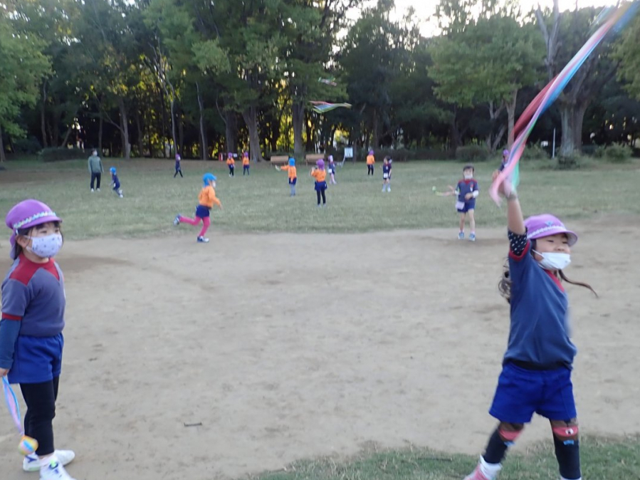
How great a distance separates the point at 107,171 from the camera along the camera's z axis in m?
43.3

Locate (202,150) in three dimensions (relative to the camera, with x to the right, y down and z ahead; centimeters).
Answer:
(-1124, -857, 5993)

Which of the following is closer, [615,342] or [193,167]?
[615,342]

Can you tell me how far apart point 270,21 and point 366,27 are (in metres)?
8.25

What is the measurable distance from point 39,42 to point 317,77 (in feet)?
59.3

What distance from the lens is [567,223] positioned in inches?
584

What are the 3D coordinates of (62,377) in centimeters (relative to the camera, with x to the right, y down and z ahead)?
(-239, 127, 583)

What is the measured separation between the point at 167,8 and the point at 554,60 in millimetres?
25626

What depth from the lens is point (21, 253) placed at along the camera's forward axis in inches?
157

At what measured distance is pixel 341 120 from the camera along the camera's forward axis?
185 ft

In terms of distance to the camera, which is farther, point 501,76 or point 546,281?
point 501,76

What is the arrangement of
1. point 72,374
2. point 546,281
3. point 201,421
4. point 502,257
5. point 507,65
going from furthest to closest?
point 507,65 → point 502,257 → point 72,374 → point 201,421 → point 546,281

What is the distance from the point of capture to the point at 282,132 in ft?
212

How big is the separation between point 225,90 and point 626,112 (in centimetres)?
3482

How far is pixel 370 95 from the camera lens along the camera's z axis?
2157 inches

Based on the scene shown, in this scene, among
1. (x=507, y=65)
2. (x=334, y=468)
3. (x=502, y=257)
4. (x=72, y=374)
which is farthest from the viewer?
(x=507, y=65)

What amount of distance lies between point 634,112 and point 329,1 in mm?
28483

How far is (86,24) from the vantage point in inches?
1925

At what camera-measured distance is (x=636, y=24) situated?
102ft

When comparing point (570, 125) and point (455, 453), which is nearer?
point (455, 453)

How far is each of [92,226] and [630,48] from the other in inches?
1138

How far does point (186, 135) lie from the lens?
65074mm

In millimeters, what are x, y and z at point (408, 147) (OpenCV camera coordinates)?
(8911, -9374, 62228)
